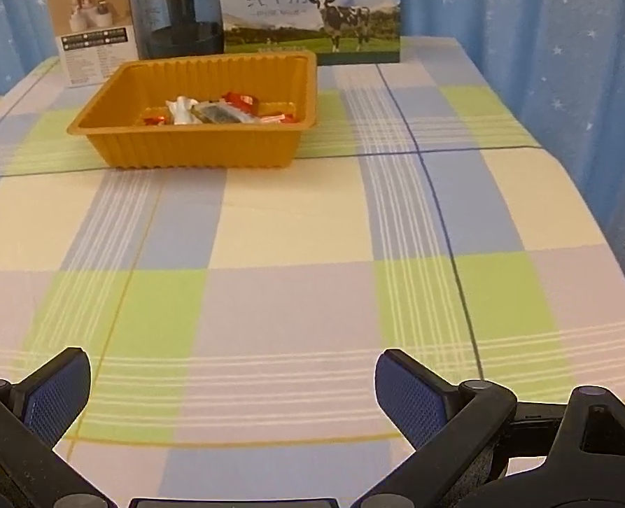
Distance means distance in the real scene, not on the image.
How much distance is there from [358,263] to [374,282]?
27mm

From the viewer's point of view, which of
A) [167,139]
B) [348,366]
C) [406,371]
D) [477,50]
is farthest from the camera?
[477,50]

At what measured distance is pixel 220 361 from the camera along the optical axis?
0.38 meters

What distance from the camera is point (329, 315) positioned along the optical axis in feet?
1.37

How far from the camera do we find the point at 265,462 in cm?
32.2

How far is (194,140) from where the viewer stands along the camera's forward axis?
530 millimetres

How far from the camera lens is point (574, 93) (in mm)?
909

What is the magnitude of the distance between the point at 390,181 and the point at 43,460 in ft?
1.68

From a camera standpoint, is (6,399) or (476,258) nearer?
(6,399)

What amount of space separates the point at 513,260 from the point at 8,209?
1.768ft

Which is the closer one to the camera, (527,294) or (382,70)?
(527,294)

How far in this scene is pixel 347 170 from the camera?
1.858 ft

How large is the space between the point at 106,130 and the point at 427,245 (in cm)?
34.8

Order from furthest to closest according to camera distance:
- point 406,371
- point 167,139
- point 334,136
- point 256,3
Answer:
point 256,3 > point 334,136 > point 167,139 > point 406,371

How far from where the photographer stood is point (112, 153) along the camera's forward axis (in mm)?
549

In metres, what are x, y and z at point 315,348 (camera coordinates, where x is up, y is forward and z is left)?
(-0.071, 0.393, -0.003)

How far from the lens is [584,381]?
1.167 feet

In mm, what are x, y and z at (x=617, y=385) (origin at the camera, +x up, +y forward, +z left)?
(-102, 348, -240)

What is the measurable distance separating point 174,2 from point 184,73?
0.15m

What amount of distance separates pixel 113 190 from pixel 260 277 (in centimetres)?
21.9

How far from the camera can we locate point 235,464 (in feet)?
1.05

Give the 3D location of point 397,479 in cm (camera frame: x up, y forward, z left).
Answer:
(-3.1, 6.6, -1.2)

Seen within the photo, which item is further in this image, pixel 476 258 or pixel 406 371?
pixel 476 258
